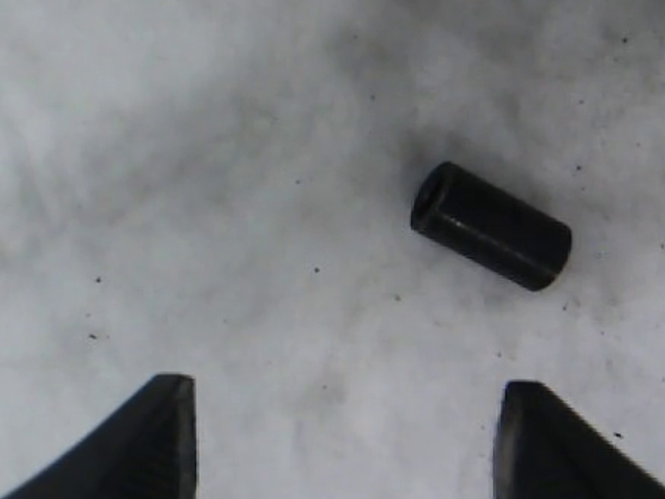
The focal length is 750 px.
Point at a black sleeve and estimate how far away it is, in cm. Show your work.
Position in the image: (492, 222)
Edge pixels: (419, 189), (563, 264)
Size in pixels = sqrt((563 - 419)^2 + (264 - 189)^2) = 162 px
Real size ≈ 3.6 cm
Distance from the camera = focal length * real size / size in pixels = 750 * 3.6 / 162 = 16.7 cm
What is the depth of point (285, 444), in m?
0.18
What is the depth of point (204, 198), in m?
0.17
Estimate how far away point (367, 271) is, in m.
0.18
